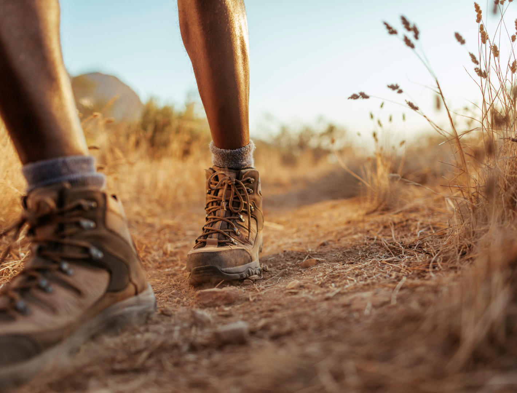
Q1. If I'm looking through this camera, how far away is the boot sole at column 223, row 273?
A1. about 22.0 in

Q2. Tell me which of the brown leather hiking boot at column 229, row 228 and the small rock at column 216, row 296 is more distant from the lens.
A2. the brown leather hiking boot

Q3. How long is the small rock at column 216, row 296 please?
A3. about 2.3 in

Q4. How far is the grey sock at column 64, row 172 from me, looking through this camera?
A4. about 16.6 in

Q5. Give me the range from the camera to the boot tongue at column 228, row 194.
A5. about 24.7 in

